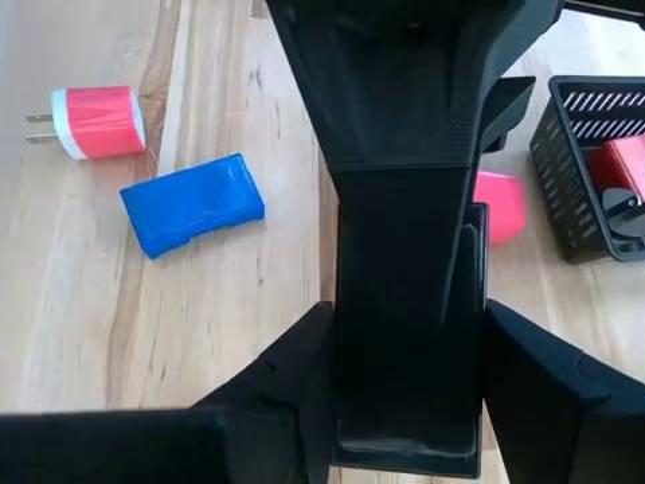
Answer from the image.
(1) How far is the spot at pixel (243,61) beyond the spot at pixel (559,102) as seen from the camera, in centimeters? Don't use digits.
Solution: five centimetres
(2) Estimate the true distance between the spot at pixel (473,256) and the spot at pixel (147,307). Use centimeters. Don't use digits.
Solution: eighteen centimetres
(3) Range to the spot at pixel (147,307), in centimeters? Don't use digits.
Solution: twenty-two centimetres
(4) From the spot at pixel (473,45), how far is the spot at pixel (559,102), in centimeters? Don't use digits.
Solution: nineteen centimetres
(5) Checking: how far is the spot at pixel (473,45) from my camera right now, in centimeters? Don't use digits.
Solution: eight centimetres
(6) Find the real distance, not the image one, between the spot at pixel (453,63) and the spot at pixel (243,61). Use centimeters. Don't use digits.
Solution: twenty-three centimetres
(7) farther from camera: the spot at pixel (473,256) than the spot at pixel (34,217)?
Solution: no
